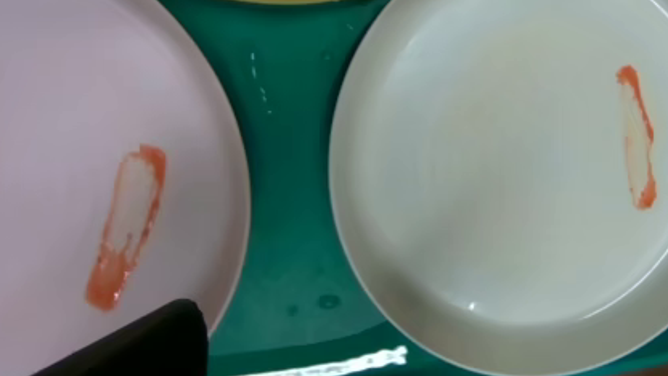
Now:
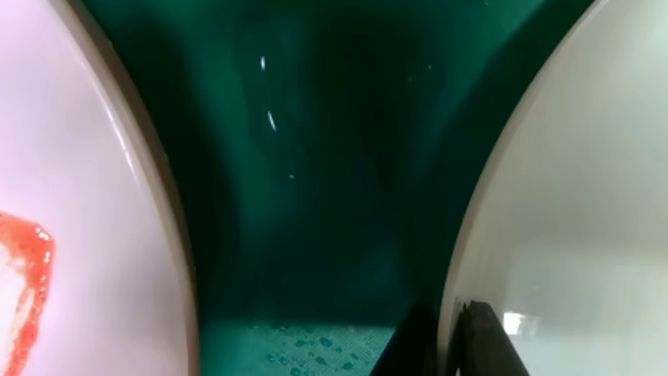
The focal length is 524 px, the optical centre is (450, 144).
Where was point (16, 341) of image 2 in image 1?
[149, 210]
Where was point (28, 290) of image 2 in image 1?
[155, 183]
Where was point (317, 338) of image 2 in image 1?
[294, 195]
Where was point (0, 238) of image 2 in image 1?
[142, 157]
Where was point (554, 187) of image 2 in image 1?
[395, 106]
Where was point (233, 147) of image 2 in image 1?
[246, 104]
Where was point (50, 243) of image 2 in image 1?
[166, 156]
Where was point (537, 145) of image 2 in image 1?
[384, 88]
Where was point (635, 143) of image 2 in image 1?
[428, 83]
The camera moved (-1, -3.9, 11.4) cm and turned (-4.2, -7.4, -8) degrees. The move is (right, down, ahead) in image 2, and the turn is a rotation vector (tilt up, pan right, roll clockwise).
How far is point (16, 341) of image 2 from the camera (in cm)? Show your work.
In image 1: (149, 210)
Lens distortion: small
Without the rotation = (149, 210) rotated by (4.2, 7.4, 8) degrees = (231, 133)
Disparity in x = 231 - 16 = 215 px
Pixels from centre = 231 - 450 = -219 px
Depth = (focal length · move right - pixels from centre · move ahead) / disparity = (524 · (-1) - (-219) · 11.4) / 215 = (-524 - (-2496.6)) / 215 = 1972.6 / 215 = 9.2 cm
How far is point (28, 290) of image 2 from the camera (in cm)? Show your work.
In image 1: (155, 183)
Lens distortion: small
Without the rotation = (155, 183) rotated by (4.2, 7.4, 8) degrees = (239, 109)
Disparity in x = 239 - 28 = 211 px
Pixels from centre = 239 - 450 = -211 px
Depth = (focal length · move right - pixels from centre · move ahead) / disparity = (524 · (-1) - (-211) · 11.4) / 211 = (-524 - (-2405.4)) / 211 = 1881.4 / 211 = 8.9 cm
